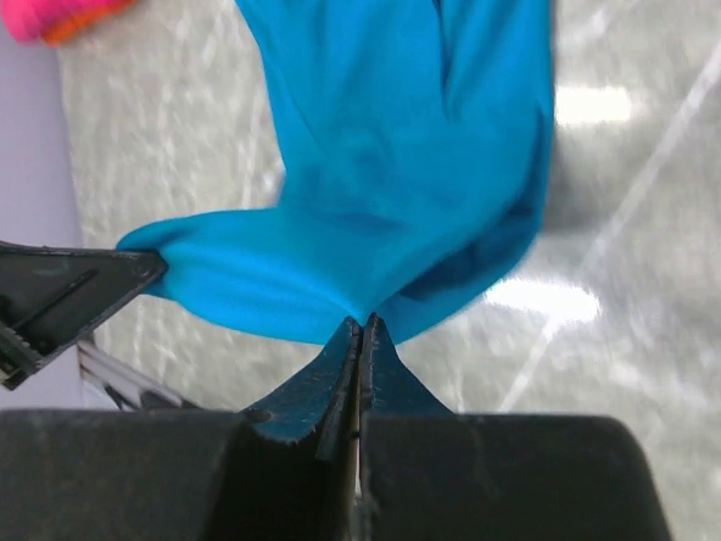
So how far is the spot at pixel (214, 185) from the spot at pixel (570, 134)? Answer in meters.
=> 0.325 m
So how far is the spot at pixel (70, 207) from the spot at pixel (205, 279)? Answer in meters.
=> 0.551 m
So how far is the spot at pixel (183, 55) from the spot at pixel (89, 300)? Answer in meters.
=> 0.287 m
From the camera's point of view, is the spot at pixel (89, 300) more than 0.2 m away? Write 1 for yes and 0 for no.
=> 1
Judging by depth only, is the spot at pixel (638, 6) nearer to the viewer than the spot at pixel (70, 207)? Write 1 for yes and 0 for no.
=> 1
